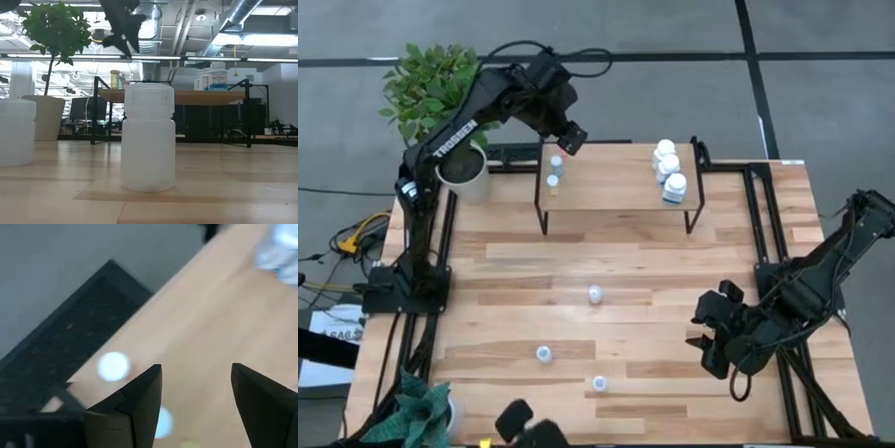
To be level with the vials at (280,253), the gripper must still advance 18.0 cm.
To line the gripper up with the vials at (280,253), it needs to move 11.9 cm right.
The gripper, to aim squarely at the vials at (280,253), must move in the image up.
